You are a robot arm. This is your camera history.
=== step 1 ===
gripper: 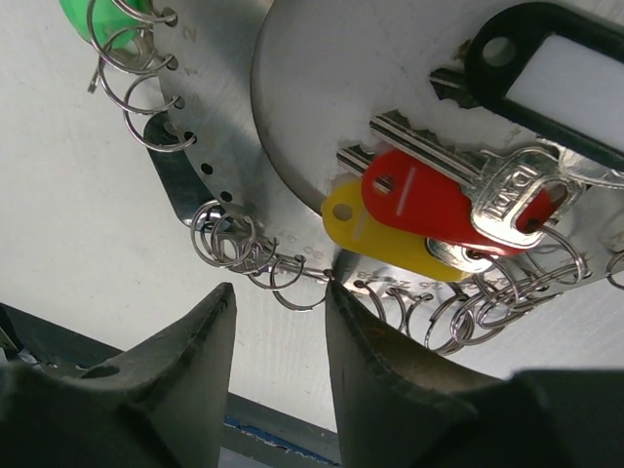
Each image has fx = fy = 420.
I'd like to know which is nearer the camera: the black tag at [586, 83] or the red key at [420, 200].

The black tag.

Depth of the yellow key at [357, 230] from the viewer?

12.4 centimetres.

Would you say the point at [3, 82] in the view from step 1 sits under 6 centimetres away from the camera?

No.

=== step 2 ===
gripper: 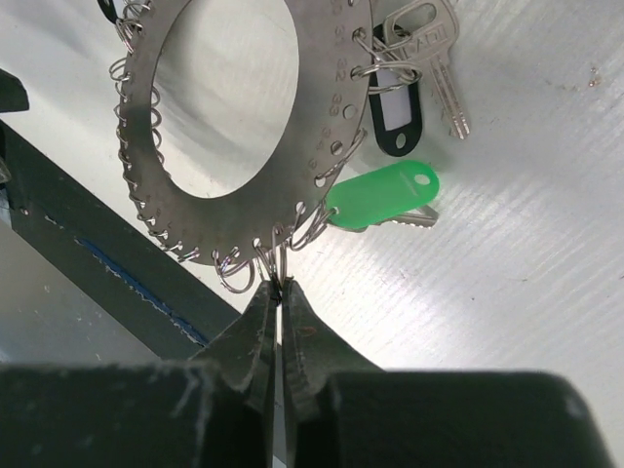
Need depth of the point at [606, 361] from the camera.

18.2 centimetres.

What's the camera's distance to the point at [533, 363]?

20.0 centimetres.

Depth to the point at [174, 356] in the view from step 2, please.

35.6 centimetres.

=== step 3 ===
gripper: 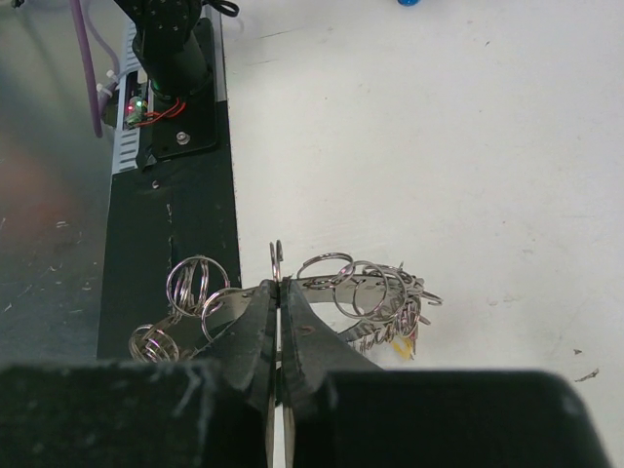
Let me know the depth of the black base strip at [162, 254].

37.1 centimetres.

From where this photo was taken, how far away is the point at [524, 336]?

30.7 centimetres.

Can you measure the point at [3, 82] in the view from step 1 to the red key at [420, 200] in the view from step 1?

14.2 centimetres.

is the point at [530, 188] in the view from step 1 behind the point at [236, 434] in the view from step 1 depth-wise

No.

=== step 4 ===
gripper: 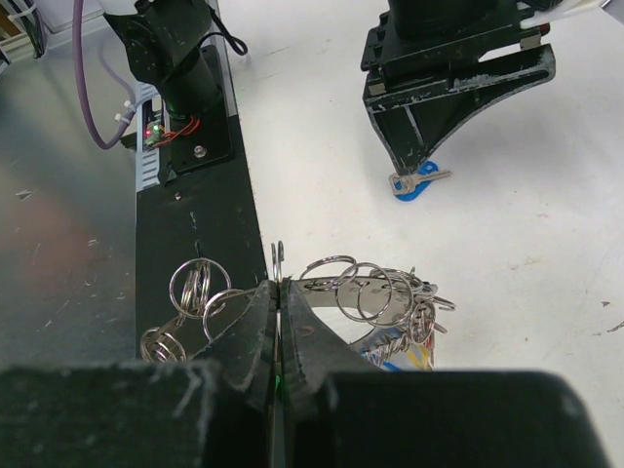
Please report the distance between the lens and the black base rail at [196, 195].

42.8 centimetres.

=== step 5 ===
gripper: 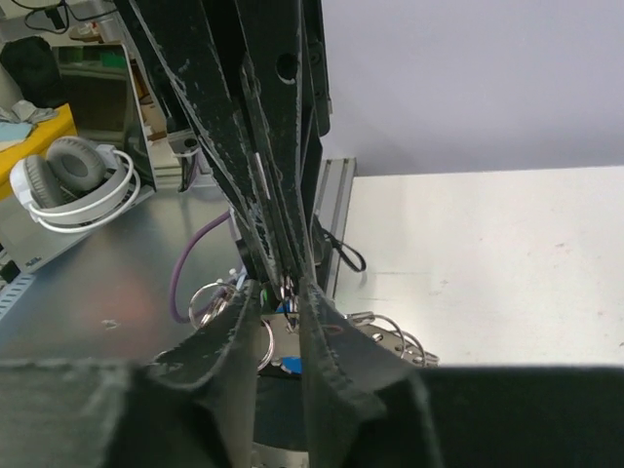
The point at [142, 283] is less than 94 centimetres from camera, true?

Yes.

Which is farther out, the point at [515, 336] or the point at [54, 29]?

The point at [54, 29].

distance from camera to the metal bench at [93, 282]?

57.7 centimetres.

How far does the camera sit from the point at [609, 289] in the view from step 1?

12.2 centimetres.

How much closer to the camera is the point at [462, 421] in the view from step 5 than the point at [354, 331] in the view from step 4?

29.3 centimetres.

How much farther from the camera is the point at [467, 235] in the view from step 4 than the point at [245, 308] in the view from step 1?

15.9 centimetres.

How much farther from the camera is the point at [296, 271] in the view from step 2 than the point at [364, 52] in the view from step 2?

10.7 centimetres.

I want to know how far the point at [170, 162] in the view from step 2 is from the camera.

24.3 centimetres.

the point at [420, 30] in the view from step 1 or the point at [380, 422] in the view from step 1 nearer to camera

The point at [380, 422] in the view from step 1.

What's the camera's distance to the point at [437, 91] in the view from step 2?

16.2 centimetres.

